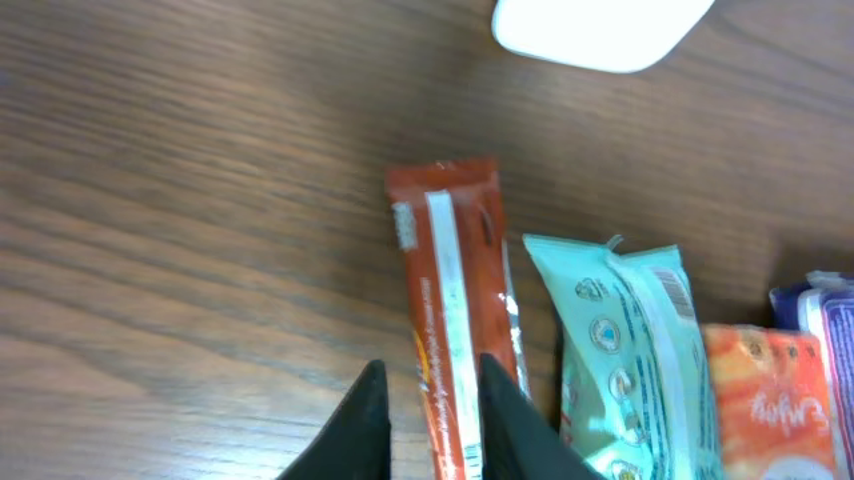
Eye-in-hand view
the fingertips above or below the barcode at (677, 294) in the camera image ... below
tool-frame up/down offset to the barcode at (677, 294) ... down by 26 millimeters
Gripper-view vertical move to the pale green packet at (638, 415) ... down
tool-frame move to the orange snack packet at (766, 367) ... right by 142 millimeters; down by 51 millimeters; forward by 69 millimeters
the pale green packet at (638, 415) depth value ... 152 millimeters
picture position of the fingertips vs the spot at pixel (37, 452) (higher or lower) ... higher
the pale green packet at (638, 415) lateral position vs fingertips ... right by 76 millimeters
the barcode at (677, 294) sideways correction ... right by 107 millimeters
